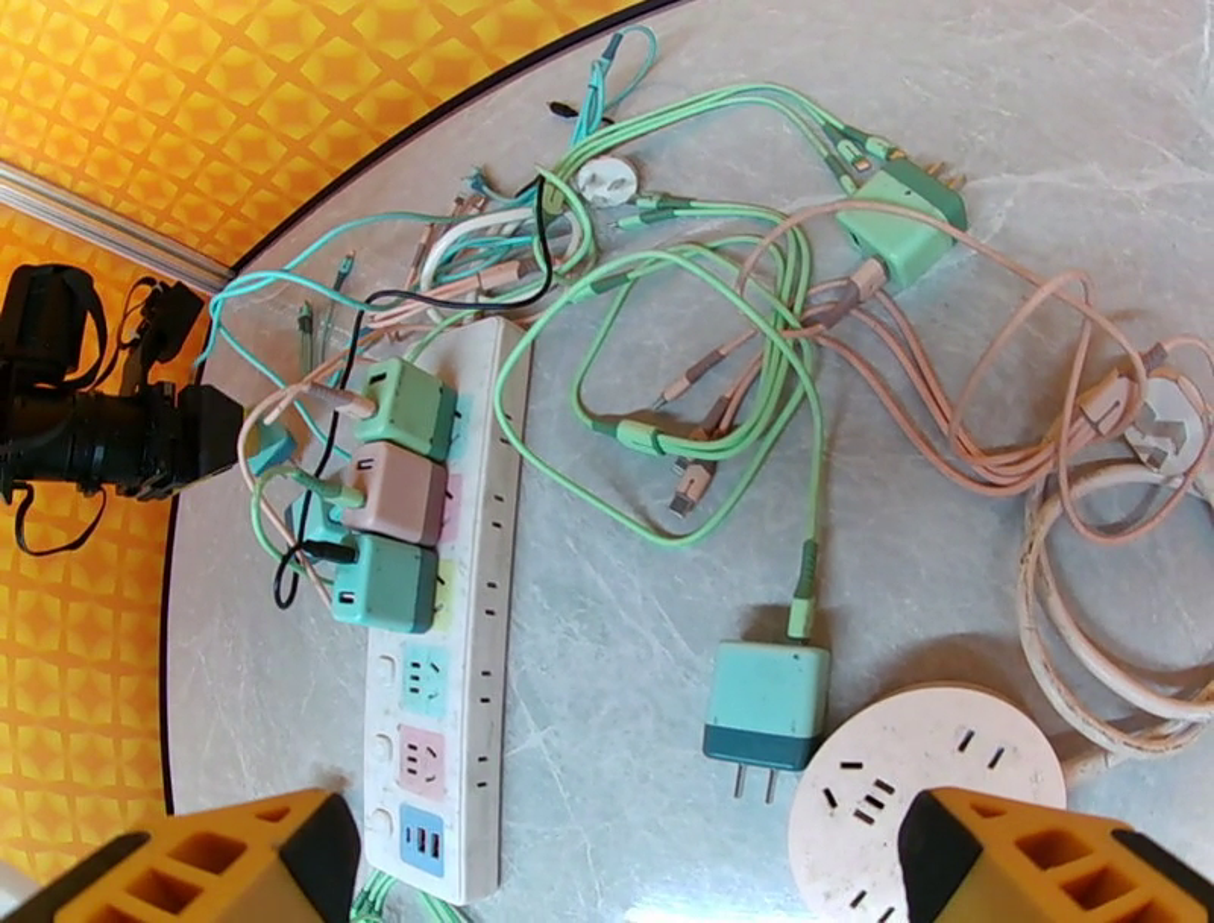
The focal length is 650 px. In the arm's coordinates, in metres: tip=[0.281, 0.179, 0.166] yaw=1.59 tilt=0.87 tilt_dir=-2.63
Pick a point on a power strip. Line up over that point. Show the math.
Power strip: at (489, 609)
Spot straight below the gripper: (841, 717)
Offset right in the image ≈ -0.158 m
Offset up in the image ≈ 0.050 m
Image right, in the arm's axes = (cos(yaw), sin(yaw)) = (cos(1.59), sin(1.59)) = (-0.019, 1.000)
Image up, in the arm's axes = (-sin(yaw), cos(yaw)) = (-1.000, -0.019)
Move = offset right * image right + offset up * image up = -0.158 * (-0.019, 1.000) + 0.050 * (-1.000, -0.019) = (-0.047, -0.159) m
Target = tip + move = (0.281, 0.179) + (-0.047, -0.159) = (0.234, 0.020) m
Distance to move = sqrt((-0.047)^2 + (-0.159)^2) = 0.166 m
Lined up before the move (within 0.02 m)? 0.166 >= 0.02, so no
